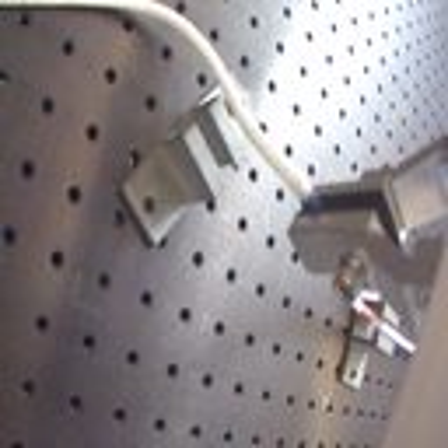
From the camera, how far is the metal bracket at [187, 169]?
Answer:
17.7 cm.
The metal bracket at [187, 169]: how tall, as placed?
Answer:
2.8 cm.
